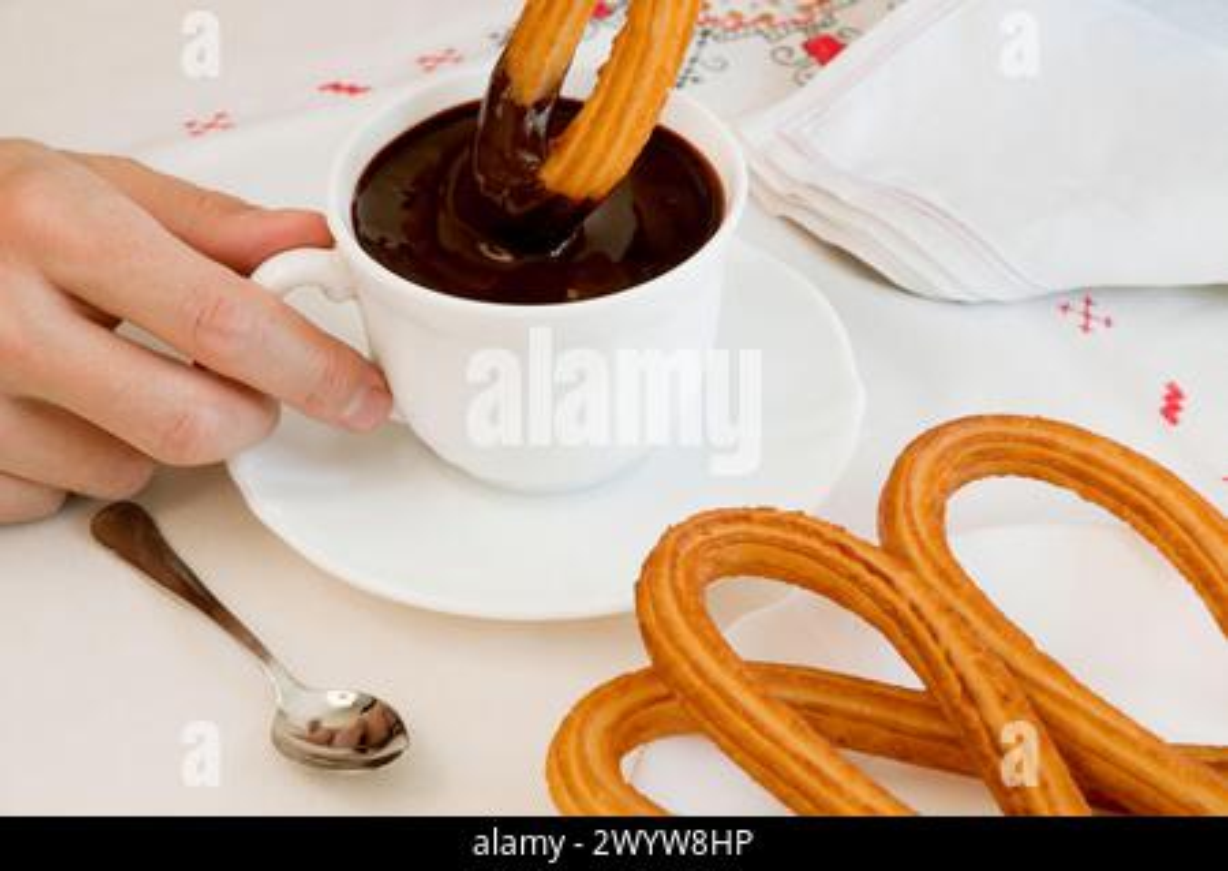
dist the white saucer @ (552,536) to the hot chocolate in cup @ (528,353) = 5 cm.
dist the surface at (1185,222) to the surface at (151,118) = 31 cm.
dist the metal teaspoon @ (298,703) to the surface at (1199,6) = 33 cm.
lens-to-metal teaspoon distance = 46 cm.
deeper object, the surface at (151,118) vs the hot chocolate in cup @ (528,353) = The surface at (151,118).
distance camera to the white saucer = 49 cm.
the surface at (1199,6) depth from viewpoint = 61 cm.
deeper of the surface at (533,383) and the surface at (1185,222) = The surface at (1185,222).
